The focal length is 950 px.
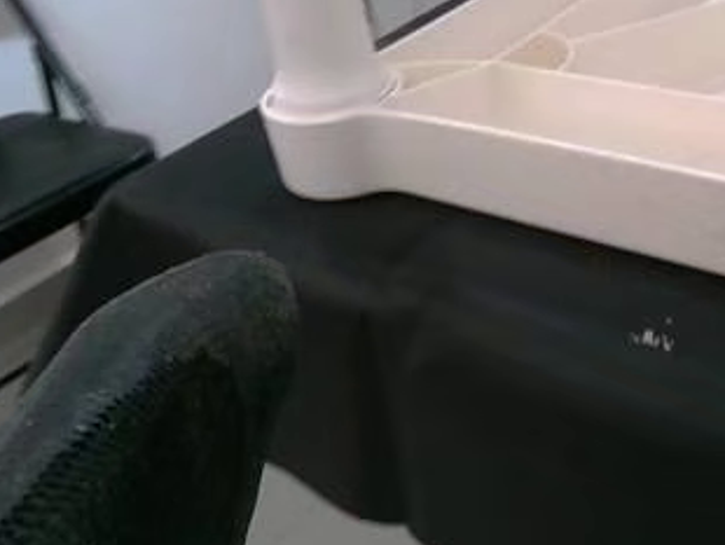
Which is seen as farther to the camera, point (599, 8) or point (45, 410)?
point (599, 8)

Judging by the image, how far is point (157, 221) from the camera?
1.209 ft

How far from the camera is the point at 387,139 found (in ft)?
1.08

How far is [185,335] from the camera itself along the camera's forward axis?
8.0cm

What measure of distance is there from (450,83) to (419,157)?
31 millimetres

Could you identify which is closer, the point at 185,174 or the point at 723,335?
the point at 723,335

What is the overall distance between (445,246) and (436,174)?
0.089 feet

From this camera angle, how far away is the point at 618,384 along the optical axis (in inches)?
9.90

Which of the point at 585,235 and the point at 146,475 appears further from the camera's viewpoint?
the point at 585,235

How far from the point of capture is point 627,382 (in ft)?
0.82

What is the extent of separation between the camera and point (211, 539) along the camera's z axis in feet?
0.27

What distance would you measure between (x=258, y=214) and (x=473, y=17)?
0.384 ft

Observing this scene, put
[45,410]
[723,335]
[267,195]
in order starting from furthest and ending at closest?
[267,195], [723,335], [45,410]

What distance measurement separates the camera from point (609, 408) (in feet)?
0.83

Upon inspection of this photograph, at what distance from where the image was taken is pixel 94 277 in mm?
399

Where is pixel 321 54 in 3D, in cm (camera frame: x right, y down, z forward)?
(-1.4, -7.6, 32.8)

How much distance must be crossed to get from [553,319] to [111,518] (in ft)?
0.70

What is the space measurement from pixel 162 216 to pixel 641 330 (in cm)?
19.0

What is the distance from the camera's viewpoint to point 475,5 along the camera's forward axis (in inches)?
14.82

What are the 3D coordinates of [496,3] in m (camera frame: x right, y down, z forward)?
(0.056, -0.112, 0.382)

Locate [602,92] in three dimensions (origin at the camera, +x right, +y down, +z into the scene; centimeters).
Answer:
(7.9, -6.0, 30.2)

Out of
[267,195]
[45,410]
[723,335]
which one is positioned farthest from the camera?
[267,195]
